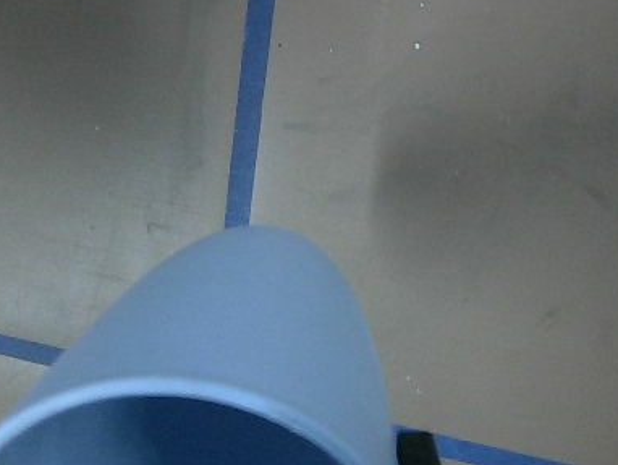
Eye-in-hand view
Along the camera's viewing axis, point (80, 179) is 30.5 cm out.
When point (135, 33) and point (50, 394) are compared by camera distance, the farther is point (135, 33).
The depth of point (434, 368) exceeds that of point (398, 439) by 14.3 cm.
